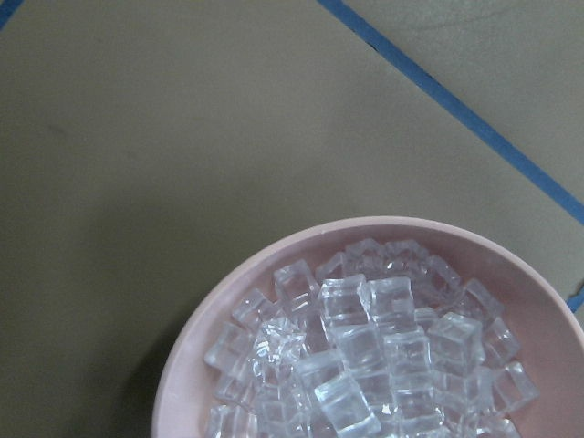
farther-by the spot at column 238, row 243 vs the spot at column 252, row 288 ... 1.4 in.
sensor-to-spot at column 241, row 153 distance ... 10.7 in.
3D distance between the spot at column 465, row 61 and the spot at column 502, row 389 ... 7.8 in.
